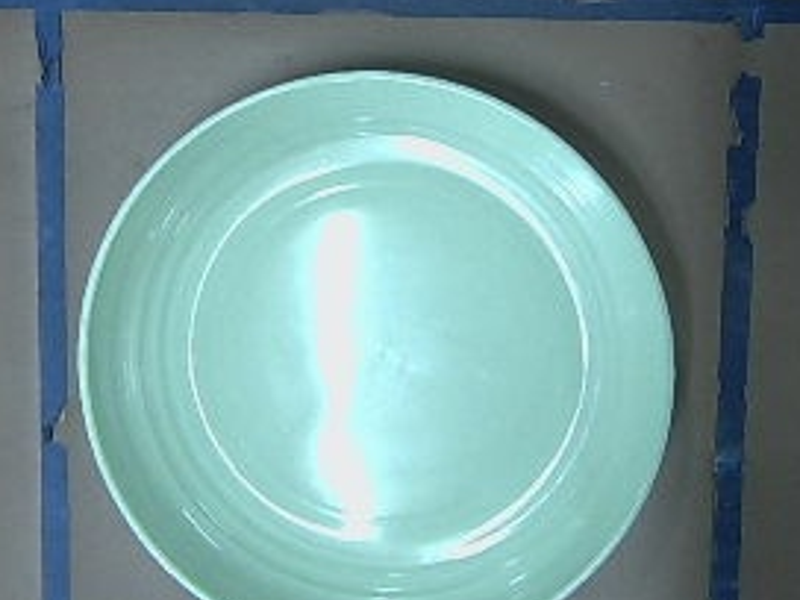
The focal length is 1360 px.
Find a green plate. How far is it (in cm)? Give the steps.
Position in the image: (380, 366)
Opposite edges: (77, 366), (675, 366)
Apparent span = 675 − 77 = 598 px
Real span ≈ 21.0 cm
Distance = focal length × real span ÷ apparent span = 1360 × 21.0 ÷ 598 = 47.8 cm
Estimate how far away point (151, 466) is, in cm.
48.9
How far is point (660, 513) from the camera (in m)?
0.492
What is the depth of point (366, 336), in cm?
48.5
